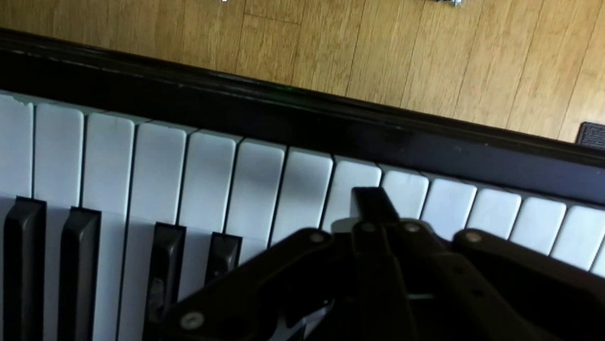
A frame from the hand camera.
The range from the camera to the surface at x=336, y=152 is 0.192 meters.
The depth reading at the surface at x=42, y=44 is 0.193 meters.
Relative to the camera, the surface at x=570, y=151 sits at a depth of 0.200 meters.
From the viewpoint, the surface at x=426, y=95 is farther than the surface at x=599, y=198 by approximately 0.706 meters.
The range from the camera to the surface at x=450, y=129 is 0.198 meters.
